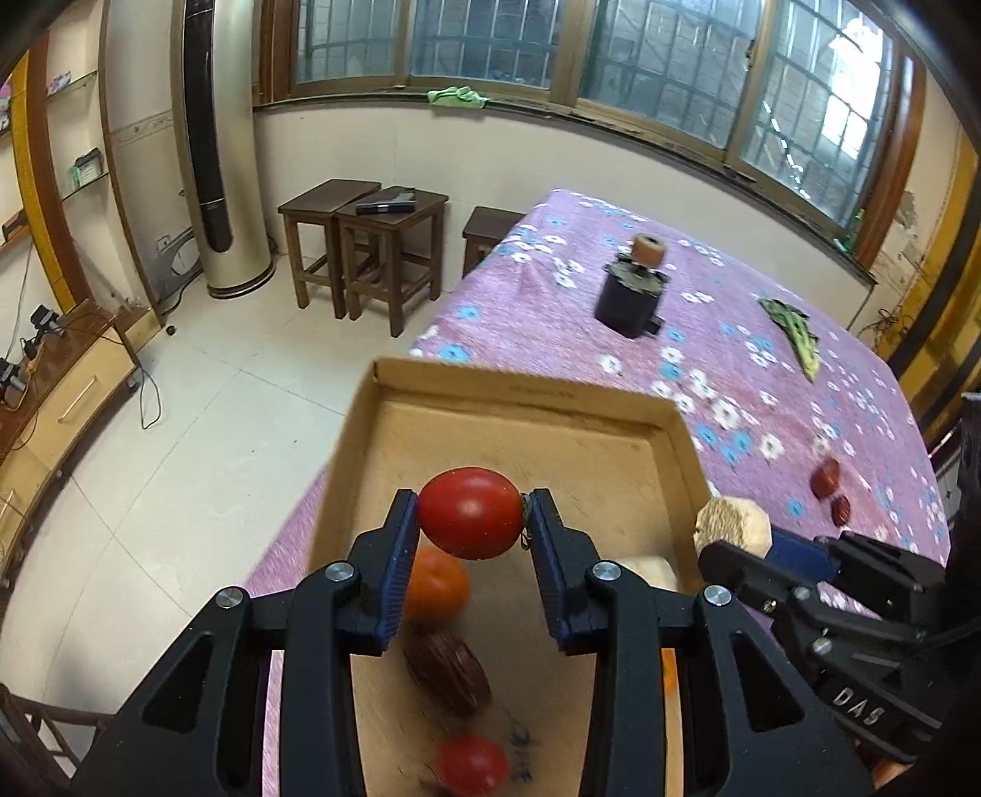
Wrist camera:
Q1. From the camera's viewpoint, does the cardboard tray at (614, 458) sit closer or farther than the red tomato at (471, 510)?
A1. Farther

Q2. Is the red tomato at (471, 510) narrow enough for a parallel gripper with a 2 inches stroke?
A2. Yes

